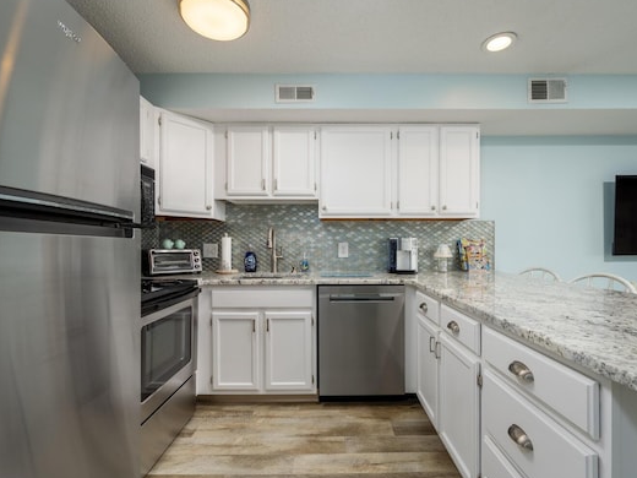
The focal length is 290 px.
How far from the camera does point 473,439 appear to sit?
1.17 metres

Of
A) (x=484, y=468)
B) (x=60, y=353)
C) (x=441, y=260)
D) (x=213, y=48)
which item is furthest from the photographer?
(x=441, y=260)

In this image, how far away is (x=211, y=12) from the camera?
1514 millimetres

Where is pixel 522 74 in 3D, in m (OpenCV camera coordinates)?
(1.54, -1.24, 2.19)

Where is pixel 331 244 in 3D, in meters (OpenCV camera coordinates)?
(0.13, 0.06, 2.79)

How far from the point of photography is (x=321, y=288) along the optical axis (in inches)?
86.0

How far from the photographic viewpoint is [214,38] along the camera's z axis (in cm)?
164

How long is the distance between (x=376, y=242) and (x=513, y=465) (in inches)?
78.6

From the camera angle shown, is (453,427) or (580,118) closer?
(453,427)

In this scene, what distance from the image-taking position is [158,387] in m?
1.64

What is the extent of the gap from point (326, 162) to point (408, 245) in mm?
981

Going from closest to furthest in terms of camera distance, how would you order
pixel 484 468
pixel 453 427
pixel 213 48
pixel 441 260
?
pixel 484 468, pixel 453 427, pixel 213 48, pixel 441 260

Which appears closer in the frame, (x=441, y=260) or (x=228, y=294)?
(x=228, y=294)

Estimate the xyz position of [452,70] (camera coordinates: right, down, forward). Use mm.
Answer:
(1004, -1253, 2185)

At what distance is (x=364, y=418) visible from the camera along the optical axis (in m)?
1.96

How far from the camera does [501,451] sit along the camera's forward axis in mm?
981

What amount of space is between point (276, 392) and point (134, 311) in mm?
1430

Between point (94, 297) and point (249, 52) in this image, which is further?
point (249, 52)

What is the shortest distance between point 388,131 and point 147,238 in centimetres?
222

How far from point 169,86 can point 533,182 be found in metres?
3.30

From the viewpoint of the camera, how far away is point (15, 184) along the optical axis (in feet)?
2.19

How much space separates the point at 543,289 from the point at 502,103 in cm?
148

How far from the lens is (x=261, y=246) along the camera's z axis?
2794mm
